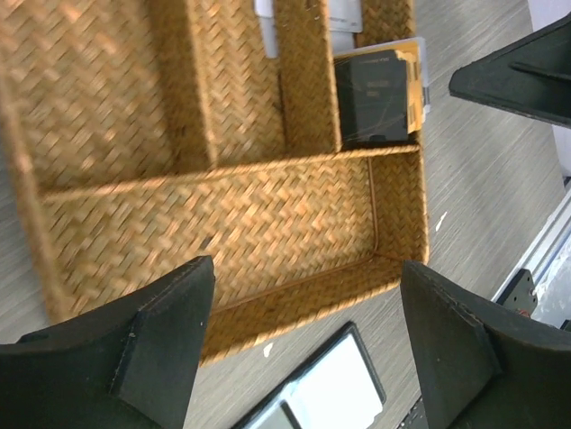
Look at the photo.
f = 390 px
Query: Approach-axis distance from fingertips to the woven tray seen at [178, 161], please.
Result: 103mm.
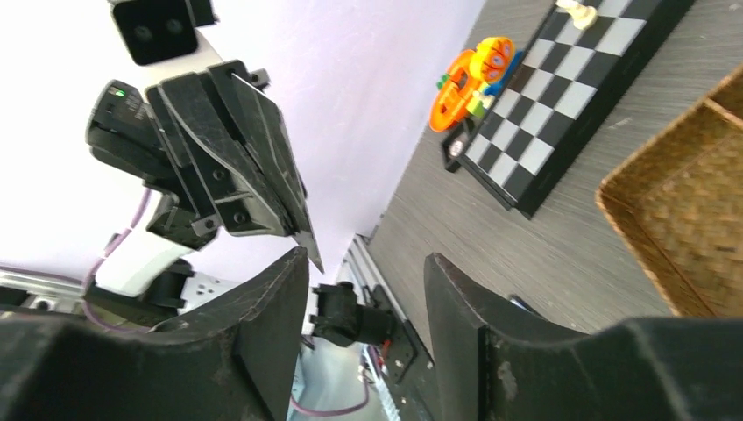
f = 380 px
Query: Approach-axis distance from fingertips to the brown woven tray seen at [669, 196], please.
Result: 139mm.
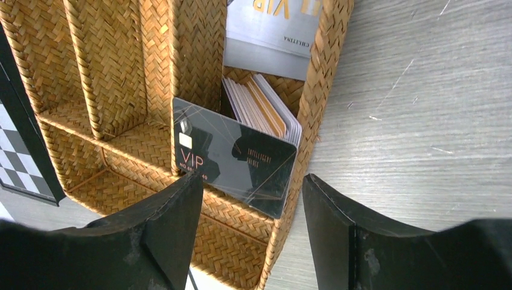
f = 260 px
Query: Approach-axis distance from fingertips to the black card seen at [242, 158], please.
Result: 9mm.
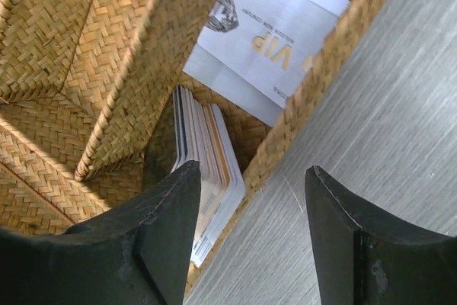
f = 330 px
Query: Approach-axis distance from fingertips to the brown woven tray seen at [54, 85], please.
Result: 104mm.
